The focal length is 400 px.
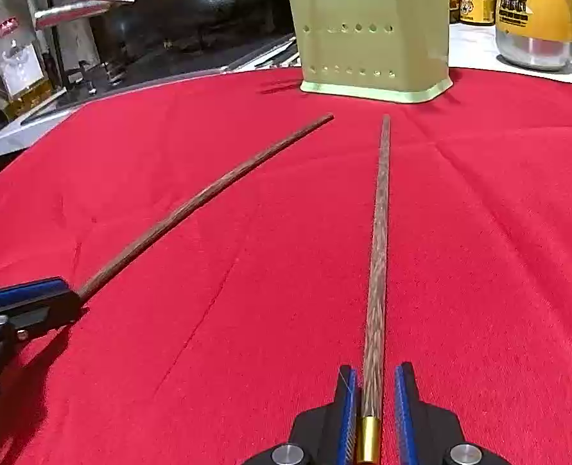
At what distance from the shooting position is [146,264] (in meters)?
0.21

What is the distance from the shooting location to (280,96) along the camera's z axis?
38.1 cm

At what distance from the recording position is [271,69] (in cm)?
47.6

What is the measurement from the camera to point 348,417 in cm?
8.8

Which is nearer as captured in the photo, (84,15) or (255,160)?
(255,160)

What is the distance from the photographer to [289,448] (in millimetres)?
75

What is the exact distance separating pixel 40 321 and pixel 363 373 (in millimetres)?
154

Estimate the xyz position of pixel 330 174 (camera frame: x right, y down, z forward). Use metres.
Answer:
(0.026, -0.036, 0.239)

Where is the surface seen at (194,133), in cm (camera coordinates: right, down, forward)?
(-8.7, -9.1, 35.1)

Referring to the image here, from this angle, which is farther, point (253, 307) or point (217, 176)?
point (217, 176)

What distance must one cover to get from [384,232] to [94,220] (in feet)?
0.69

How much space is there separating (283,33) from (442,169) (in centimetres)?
57.9

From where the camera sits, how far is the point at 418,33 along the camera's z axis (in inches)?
10.99

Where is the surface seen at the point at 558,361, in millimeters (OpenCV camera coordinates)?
(96, 45, 111)

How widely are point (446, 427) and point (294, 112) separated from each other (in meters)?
0.30

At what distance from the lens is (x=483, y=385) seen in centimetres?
11.4

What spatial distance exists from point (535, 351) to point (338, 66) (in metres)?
0.30

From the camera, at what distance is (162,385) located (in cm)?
14.6

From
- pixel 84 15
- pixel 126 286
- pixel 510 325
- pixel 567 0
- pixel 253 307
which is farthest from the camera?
pixel 84 15

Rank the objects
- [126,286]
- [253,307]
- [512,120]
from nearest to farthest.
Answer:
[253,307] < [126,286] < [512,120]

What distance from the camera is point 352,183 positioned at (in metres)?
0.23

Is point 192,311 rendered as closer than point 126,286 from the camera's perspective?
Yes

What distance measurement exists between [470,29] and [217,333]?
70.1cm
